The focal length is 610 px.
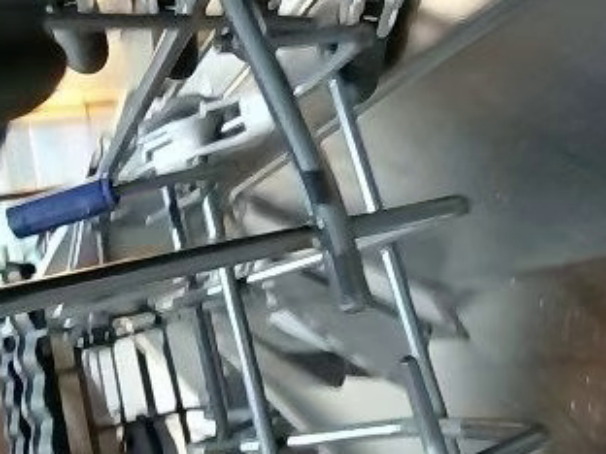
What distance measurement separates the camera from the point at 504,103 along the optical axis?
182mm

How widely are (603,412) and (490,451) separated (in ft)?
0.154

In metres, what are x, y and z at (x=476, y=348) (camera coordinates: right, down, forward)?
(0.057, 0.041, 0.218)

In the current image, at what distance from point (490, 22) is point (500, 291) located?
80mm

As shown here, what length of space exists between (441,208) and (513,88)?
0.040 m

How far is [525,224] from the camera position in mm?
190

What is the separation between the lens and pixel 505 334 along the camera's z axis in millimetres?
208

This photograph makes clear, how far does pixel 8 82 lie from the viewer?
60 millimetres

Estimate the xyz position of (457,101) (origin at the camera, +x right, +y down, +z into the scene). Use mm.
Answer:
(44, -36, 192)

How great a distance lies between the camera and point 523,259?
0.195 m

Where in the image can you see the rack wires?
[278, 138]

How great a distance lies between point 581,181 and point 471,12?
54 millimetres

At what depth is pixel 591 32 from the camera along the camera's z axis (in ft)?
0.527

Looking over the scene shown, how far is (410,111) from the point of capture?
0.205 metres

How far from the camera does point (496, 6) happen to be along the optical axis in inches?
6.88
